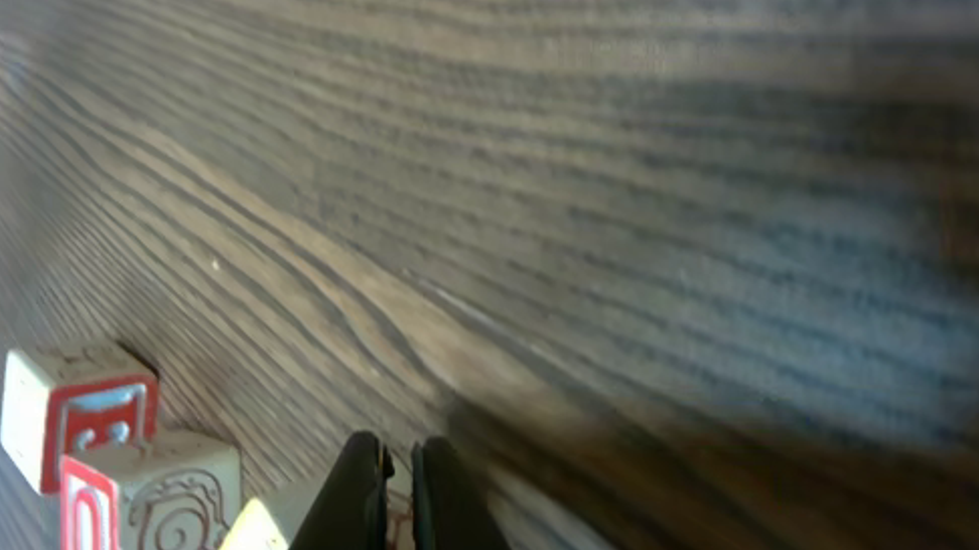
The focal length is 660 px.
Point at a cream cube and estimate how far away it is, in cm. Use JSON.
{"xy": [152, 490], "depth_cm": 13.8}
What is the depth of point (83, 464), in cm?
14.4
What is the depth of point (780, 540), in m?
0.079
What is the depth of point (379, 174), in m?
0.125
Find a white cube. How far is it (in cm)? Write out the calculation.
Location: (81, 391)
Opposite edges: (1, 418), (156, 418)
Size in the image = 156 - 1 = 155 px
Actual size ~ 4.1 cm
Distance = focal length * actual size / size in the image = 660 * 4.1 / 155 = 17.5 cm
